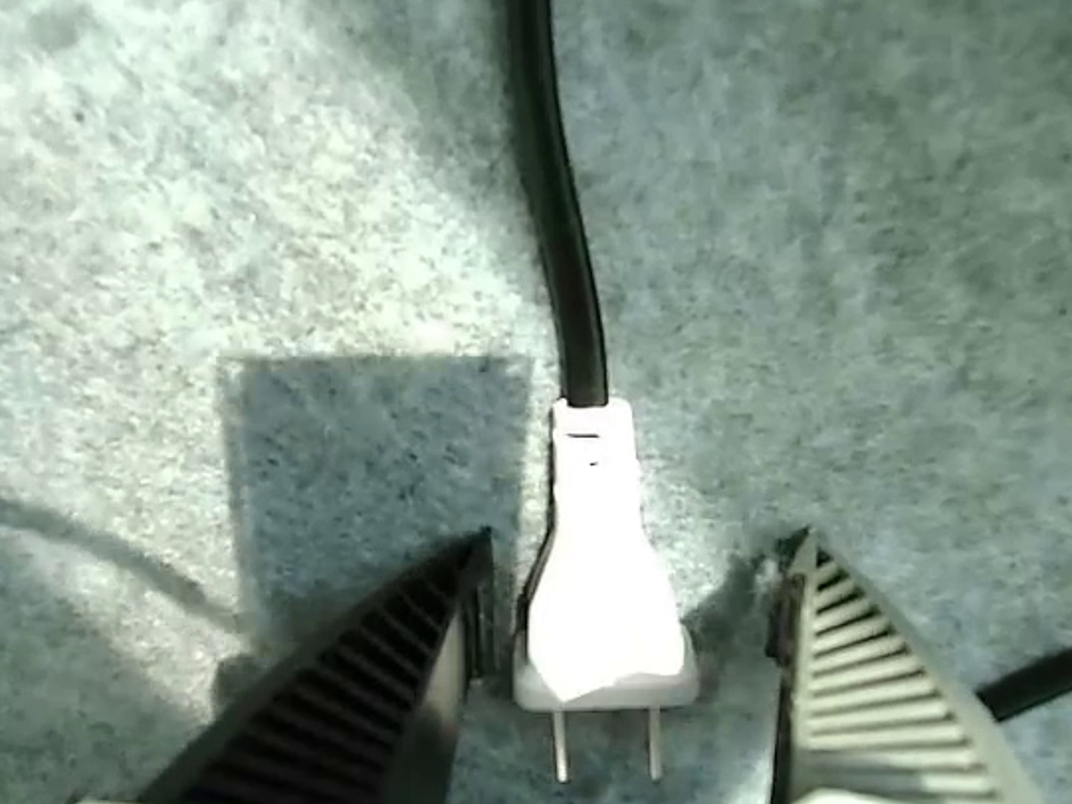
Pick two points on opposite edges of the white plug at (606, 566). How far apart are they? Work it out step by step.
Actual span ≈ 4.0 cm
Opposite edges: (606, 406), (606, 709)
Span in the image = 709 - 406 = 303 px
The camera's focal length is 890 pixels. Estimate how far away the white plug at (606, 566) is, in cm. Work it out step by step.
Distance from the camera = focal length × actual span / span in the image = 890 × 4.0 / 303 = 11.7 cm
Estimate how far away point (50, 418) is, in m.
0.111
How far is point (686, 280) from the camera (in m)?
0.102
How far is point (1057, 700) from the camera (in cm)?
12.8
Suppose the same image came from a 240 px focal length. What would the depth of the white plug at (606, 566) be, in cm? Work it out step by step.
Distance from the camera = focal length × actual span / span in the image = 240 × 4.0 / 303 = 3.2 cm
